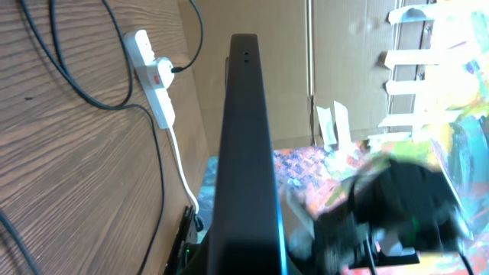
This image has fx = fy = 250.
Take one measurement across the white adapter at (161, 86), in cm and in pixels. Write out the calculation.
Actual span ≈ 19.8 cm
Opposite edges: (138, 31), (174, 117)
Span in the image = sqrt((174 - 138)^2 + (117 - 31)^2) = 93 px
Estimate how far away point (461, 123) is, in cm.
103.2
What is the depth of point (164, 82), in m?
0.48
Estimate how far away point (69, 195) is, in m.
0.28
